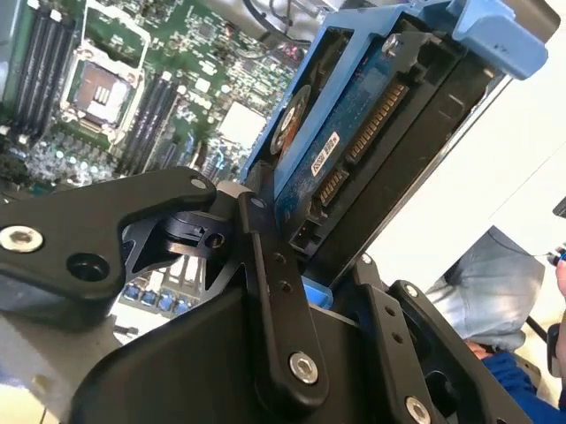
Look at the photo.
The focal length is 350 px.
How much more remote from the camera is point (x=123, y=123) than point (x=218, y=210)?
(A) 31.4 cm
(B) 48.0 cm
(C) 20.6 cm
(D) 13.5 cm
(A) 31.4 cm

